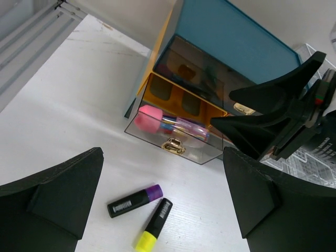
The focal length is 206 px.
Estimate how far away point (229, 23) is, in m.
0.387
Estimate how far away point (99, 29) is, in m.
0.546
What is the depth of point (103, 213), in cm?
34.4
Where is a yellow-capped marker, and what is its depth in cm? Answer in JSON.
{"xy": [153, 226], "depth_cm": 36.0}
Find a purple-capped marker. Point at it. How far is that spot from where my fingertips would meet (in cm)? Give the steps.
Where the fingertips would meet: at (161, 151), depth ~ 14.9 cm
Purple-capped marker: at (134, 200), depth ~ 36.5 cm
Forward = object depth - fingertip depth = 36.5 - 14.9 = 21.6 cm
Right of the fingertips ~ -5.7 cm
Down from the fingertips ~ 11.2 cm
Distance = sqrt(forward**2 + right**2 + down**2) = sqrt(21.6**2 + (-5.7)**2 + 11.2**2) = 25.0 cm
